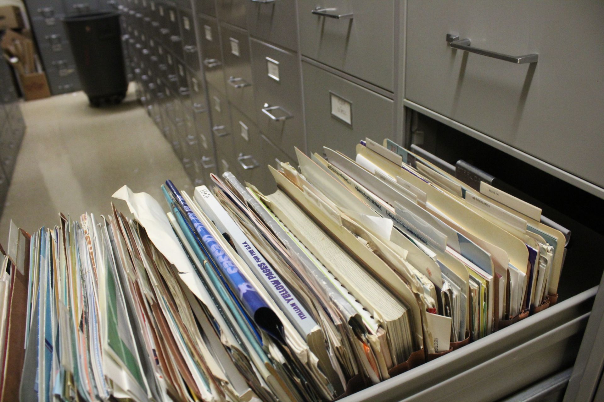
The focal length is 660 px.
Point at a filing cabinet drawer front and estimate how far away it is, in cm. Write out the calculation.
Position in the image: (278, 96)
Opposite edges: (267, 44), (291, 156)
Size in the image = √((291 - 267)² + (156 - 44)²) = 115 px
Physical size ≈ 29.2 cm
Depth = focal length × physical size / size in the image = 660 × 29.2 / 115 = 167.6 cm
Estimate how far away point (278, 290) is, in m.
0.927
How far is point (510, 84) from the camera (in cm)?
101.3
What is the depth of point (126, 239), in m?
0.989
